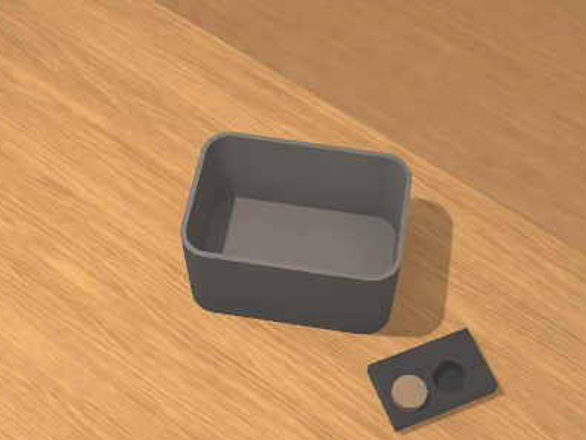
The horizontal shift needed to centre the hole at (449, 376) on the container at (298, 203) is 6.3 inches.
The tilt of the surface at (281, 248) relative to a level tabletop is 0°.
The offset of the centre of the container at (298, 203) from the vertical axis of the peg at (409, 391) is 5.9 inches.
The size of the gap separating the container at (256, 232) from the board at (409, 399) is 1.1 inches.
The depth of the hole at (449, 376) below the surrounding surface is 0.5 inches.
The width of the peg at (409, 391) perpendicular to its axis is 1.0 inches.
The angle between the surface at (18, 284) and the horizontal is 0°.
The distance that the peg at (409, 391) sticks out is 0.3 inches.
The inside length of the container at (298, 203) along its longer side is 6.2 inches.
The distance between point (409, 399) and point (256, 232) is 7.8 inches.
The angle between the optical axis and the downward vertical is 32°.
